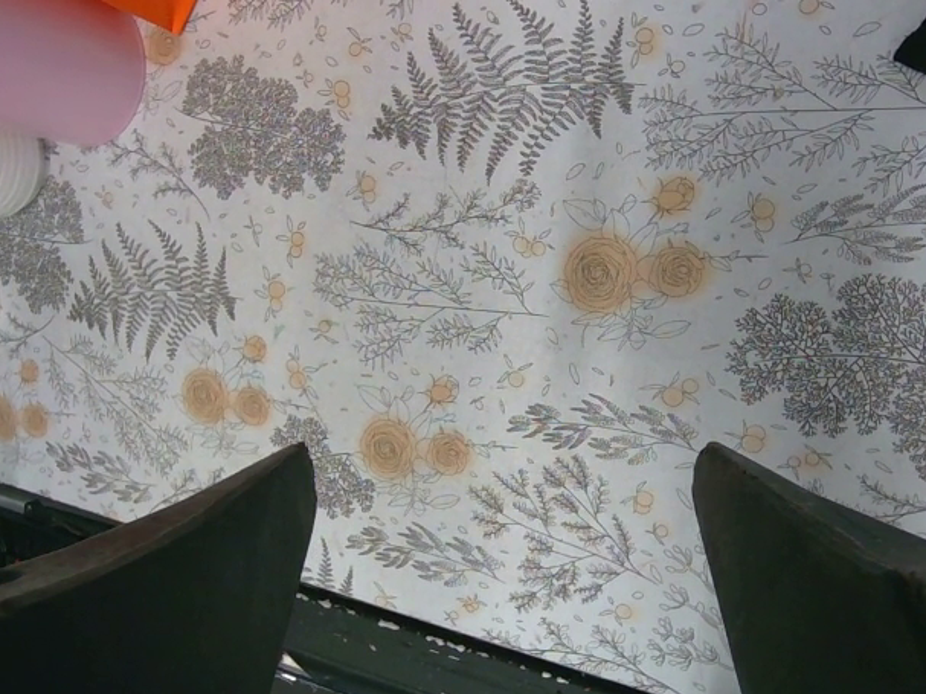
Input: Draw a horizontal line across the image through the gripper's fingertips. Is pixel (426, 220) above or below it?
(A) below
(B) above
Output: (B)
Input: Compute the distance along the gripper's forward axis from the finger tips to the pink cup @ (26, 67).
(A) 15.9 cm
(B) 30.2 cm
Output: (B)
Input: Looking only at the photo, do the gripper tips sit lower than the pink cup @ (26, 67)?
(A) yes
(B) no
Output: (A)
